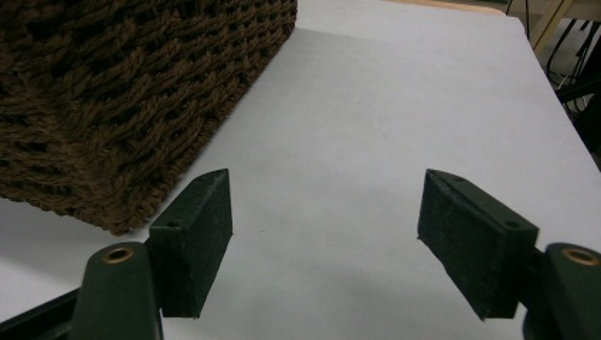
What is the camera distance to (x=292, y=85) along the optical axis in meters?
0.23

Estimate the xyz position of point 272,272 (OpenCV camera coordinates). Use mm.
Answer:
(-11, 43, 129)

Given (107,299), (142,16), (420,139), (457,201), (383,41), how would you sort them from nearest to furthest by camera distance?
1. (107,299)
2. (457,201)
3. (142,16)
4. (420,139)
5. (383,41)

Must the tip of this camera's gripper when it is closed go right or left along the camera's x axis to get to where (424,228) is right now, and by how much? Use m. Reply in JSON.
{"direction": "right", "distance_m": 0.031}

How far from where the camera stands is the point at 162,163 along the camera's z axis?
14.7cm

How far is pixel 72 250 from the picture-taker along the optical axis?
13.4cm

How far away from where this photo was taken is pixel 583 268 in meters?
0.06

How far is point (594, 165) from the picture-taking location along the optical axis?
0.590 ft

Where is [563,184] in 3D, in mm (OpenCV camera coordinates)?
(145, 8, 168)

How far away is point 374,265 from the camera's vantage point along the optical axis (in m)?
0.13

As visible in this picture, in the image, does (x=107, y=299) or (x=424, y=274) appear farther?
(x=424, y=274)

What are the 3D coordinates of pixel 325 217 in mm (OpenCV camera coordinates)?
(12, 23, 149)

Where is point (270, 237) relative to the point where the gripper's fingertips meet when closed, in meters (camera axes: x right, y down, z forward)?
(-0.022, 0.024, 0.028)

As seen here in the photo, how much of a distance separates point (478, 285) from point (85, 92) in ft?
0.42

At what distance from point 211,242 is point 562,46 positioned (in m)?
1.82

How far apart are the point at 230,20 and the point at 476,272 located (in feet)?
0.57

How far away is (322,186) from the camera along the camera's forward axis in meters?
0.16

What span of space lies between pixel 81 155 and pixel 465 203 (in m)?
0.12

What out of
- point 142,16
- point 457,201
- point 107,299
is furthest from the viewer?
point 142,16

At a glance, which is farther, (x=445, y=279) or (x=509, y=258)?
(x=445, y=279)

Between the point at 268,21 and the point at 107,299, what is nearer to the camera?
the point at 107,299

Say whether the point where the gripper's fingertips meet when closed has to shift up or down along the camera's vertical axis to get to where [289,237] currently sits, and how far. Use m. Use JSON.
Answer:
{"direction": "down", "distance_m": 0.024}

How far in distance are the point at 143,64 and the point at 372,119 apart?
13.8 cm

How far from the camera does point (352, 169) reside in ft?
0.56

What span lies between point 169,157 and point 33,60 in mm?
72

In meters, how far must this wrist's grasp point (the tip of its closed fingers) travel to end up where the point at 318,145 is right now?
0.08

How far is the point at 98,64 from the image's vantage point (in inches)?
4.06
